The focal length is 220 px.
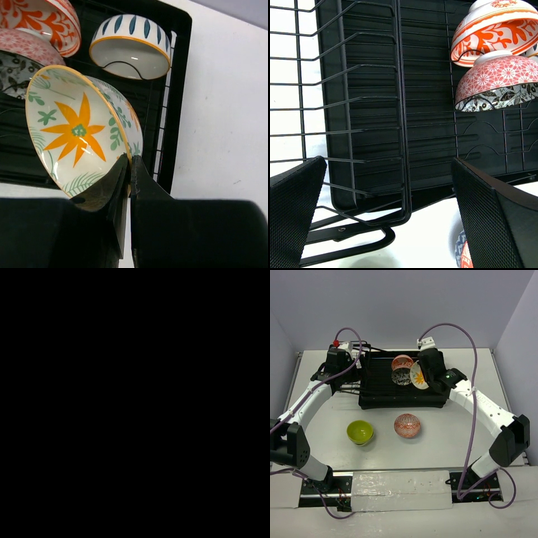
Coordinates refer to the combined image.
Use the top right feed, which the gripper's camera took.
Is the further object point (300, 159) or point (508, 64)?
point (300, 159)

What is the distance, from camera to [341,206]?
277 mm

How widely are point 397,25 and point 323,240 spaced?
17.0 centimetres

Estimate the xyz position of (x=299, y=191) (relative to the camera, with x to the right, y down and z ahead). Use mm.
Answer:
(-52, 29, 107)

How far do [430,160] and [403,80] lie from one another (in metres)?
0.188

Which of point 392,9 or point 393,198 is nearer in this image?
point 392,9

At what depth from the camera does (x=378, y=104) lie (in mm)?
306

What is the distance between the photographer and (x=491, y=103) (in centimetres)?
34.3

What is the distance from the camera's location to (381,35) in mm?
309

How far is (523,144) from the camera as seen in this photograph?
1.295ft

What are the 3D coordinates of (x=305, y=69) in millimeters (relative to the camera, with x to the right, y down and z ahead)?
(-136, -88, 293)

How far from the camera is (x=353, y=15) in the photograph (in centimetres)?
29.2

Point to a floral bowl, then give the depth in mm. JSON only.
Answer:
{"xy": [502, 78], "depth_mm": 238}

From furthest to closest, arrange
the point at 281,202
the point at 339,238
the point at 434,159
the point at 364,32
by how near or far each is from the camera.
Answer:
the point at 434,159, the point at 364,32, the point at 339,238, the point at 281,202

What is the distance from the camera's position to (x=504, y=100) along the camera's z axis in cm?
33.7

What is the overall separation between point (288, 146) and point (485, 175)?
0.263m

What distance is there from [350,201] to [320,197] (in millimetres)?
51

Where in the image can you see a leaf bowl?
[497, 27]

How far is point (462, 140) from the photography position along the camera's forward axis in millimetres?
355
